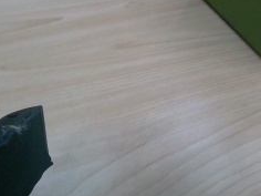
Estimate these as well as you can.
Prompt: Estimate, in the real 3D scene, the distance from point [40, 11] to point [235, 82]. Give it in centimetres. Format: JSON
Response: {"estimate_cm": 18.7}

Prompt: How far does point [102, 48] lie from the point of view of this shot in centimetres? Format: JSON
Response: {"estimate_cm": 20.6}

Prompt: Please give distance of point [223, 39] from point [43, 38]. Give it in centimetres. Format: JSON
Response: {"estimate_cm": 16.2}

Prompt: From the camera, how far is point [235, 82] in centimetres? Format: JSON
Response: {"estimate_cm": 19.0}

